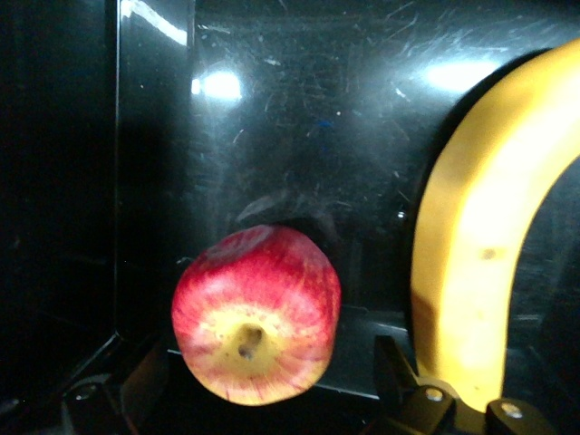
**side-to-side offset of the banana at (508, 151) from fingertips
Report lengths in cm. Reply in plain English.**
Centering the tool tip on the banana at (508, 151) calls for a sideways translation of 8.6 cm to the right.

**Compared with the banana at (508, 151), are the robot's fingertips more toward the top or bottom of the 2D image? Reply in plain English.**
The robot's fingertips are closer to the bottom edge than the banana at (508, 151).

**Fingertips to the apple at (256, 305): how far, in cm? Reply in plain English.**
The distance separating the apple at (256, 305) from the fingertips is 5.3 cm.

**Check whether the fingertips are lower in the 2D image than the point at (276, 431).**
No.

